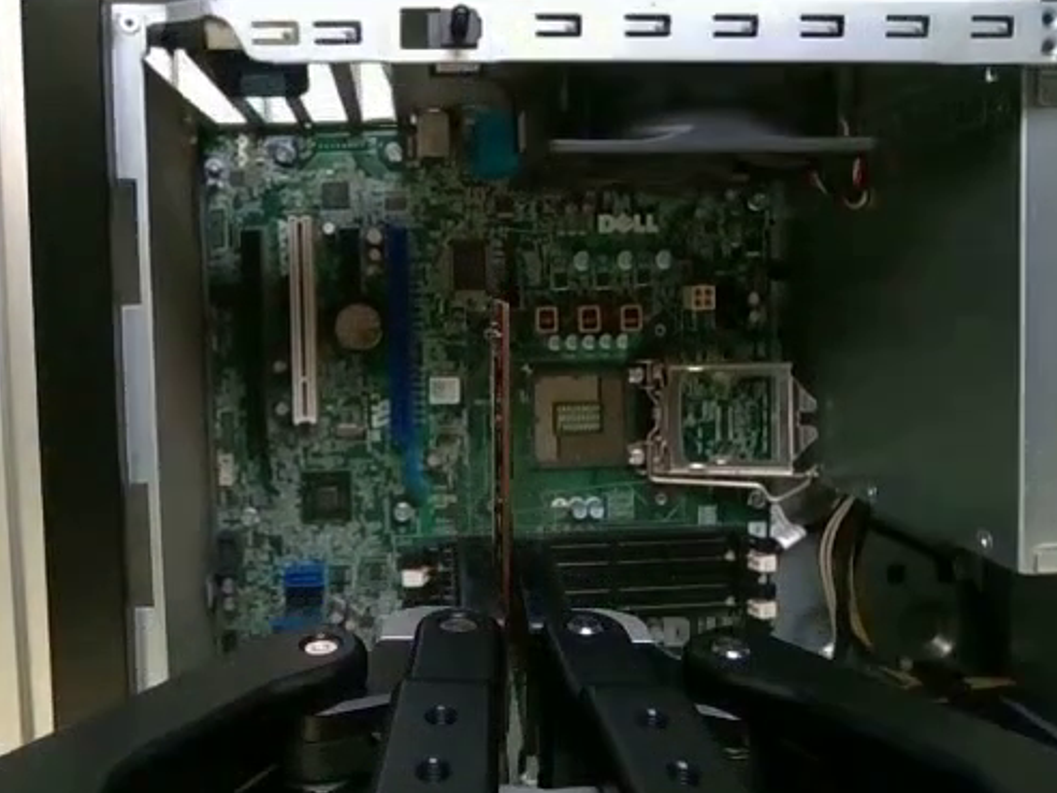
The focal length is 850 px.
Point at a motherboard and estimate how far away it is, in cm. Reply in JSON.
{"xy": [437, 334], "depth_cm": 36.9}
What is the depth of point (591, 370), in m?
0.37
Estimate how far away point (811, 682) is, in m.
0.10
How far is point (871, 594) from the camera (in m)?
0.39
